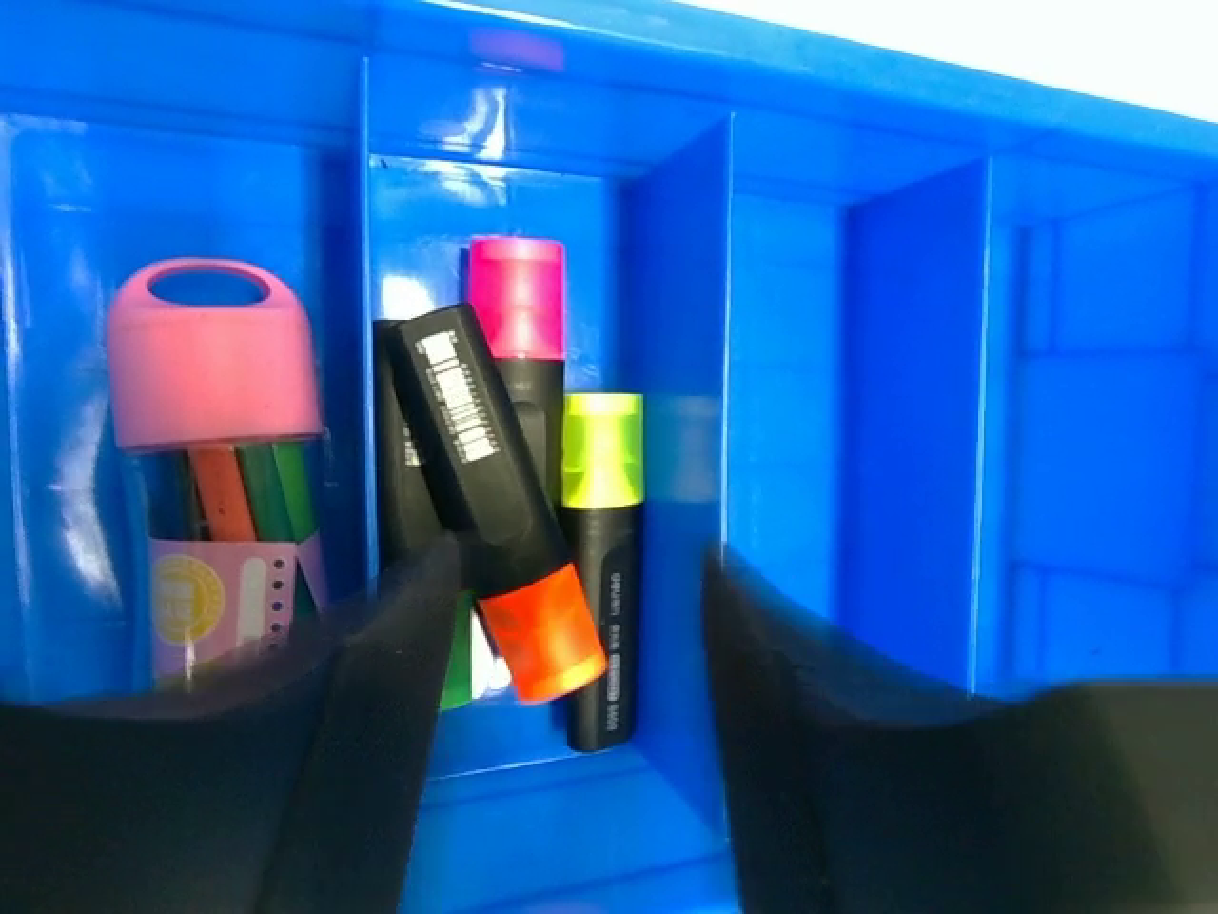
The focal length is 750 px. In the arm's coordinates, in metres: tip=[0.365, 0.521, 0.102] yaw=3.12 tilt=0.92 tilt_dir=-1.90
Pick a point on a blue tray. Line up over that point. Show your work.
Blue tray: pixel (903, 294)
Spot straight below the gripper: (519, 528)
Gap right in the image ≈ 0.125 m
Gap up in the image ≈ 0.071 m
Image right, in the arm's axes = (cos(yaw), sin(yaw)) = (cos(3.12), sin(3.12)) = (-1.000, 0.022)
Image up, in the arm's axes = (-sin(yaw), cos(yaw)) = (-0.022, -1.000)
Move = gap right × image right + gap up × image up = 0.125 × (-1.000, 0.022) + 0.071 × (-0.022, -1.000) = (-0.127, -0.068) m
Goal = tip + move = (0.365, 0.521) + (-0.127, -0.068) = (0.238, 0.453) m
Distance to move = √((-0.127)² + (-0.068)²) = 0.144 m
Lined up before the move (within 0.02 m)? 0.144 ≥ 0.02, so no
